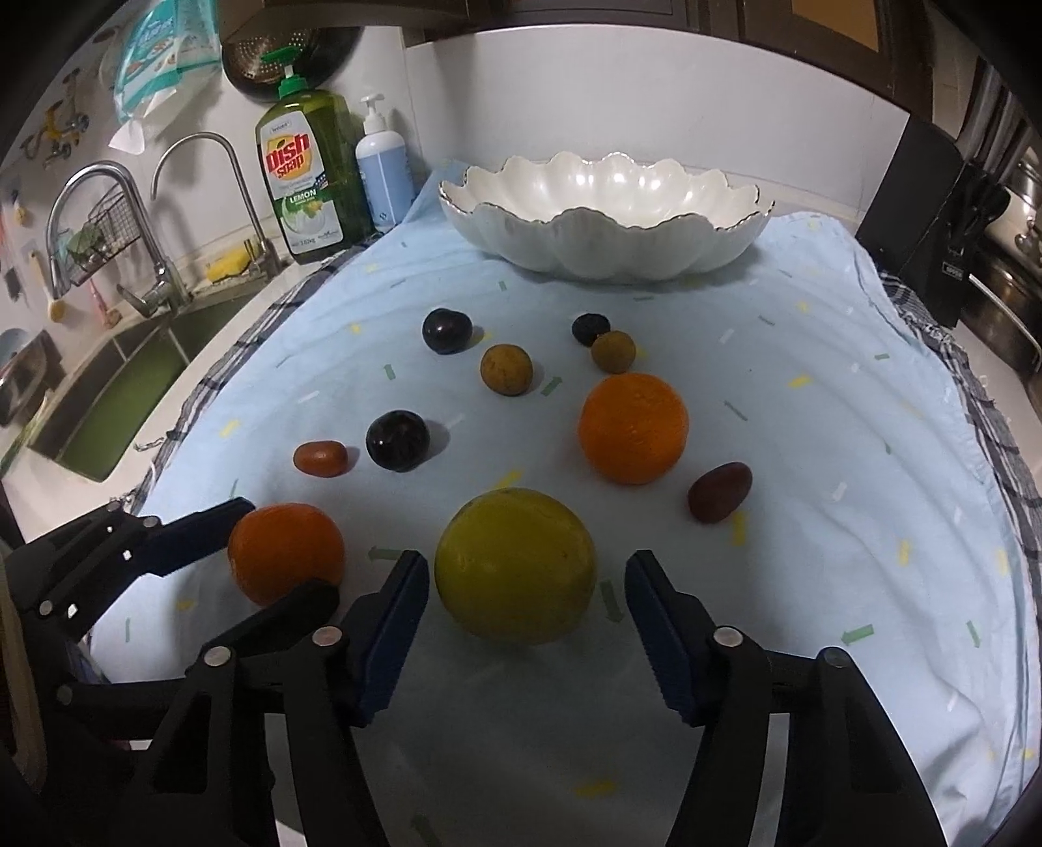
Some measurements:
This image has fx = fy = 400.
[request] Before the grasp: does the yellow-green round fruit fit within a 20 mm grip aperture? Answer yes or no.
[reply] No.
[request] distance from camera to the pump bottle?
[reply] From the lens, the pump bottle is about 358 mm away.
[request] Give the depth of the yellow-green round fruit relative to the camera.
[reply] From the viewpoint of this photo, the yellow-green round fruit is 99 mm away.
